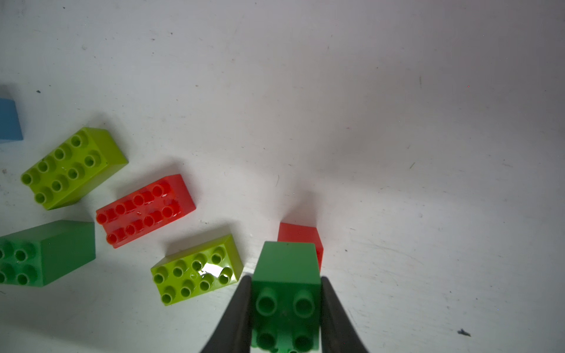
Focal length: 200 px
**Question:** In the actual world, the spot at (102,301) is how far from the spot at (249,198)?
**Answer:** ~16.4 centimeters

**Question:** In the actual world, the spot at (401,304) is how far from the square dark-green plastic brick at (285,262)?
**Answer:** ~14.8 centimeters

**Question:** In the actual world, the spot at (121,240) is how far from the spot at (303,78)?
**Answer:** ~18.5 centimeters

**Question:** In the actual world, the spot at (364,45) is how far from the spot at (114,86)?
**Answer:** ~20.4 centimeters

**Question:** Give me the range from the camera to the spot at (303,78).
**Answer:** ~15.9 centimeters

